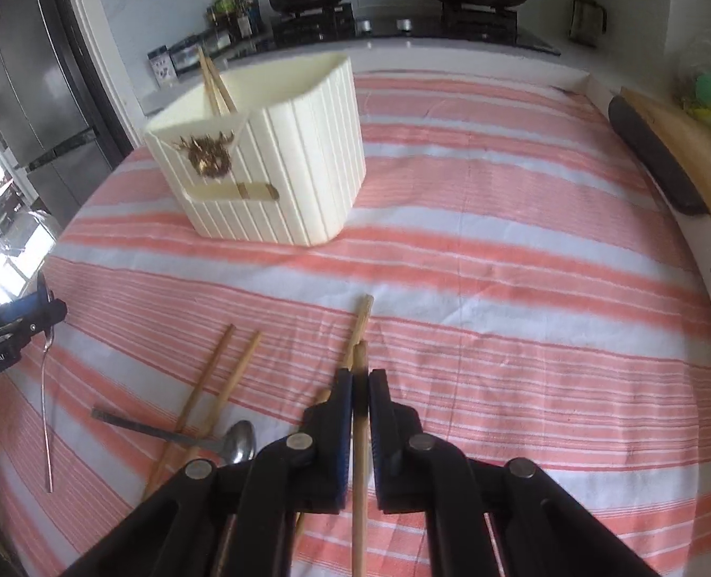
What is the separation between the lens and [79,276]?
0.30 metres

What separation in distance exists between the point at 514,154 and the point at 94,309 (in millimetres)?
484

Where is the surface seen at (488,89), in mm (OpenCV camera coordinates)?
(217, -327, 428)

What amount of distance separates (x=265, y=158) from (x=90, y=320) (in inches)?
10.04

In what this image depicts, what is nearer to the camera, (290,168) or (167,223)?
(290,168)

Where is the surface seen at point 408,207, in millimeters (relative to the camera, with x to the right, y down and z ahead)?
(46, -69, 273)

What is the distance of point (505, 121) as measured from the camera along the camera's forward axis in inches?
14.14

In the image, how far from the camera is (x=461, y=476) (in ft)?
0.19

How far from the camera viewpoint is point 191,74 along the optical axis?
616mm

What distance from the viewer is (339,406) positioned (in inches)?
3.50

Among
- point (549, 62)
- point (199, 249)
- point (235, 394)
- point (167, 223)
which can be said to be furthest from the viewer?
point (549, 62)

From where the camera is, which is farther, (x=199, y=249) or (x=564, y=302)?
(x=199, y=249)

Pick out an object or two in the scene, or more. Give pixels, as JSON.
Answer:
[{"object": "wooden board", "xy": [703, 168]}]

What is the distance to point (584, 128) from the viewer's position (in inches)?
13.66

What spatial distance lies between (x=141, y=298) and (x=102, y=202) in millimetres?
286

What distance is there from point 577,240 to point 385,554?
273 millimetres

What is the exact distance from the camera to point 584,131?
34.1 centimetres

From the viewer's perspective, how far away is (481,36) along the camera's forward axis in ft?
1.67
